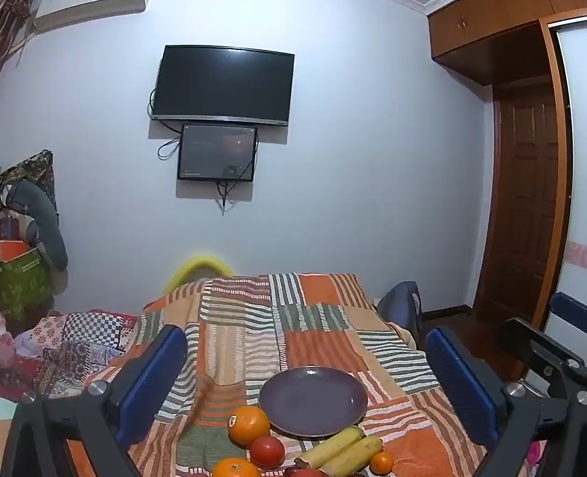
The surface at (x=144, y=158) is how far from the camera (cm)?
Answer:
The surface at (x=144, y=158) sits about 134.4 cm away.
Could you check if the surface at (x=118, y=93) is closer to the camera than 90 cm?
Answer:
no
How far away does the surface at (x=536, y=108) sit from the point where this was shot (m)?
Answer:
Approximately 1.389 m.
